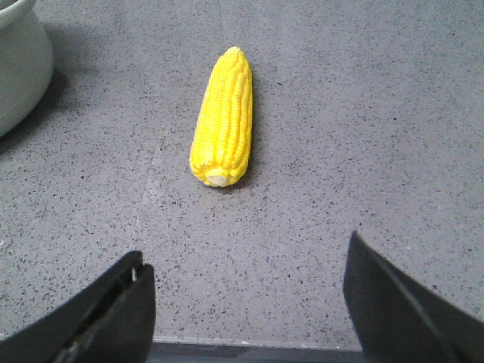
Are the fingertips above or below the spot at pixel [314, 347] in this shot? above
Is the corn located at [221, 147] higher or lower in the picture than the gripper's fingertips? higher
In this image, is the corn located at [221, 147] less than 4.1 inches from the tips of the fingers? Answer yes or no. no
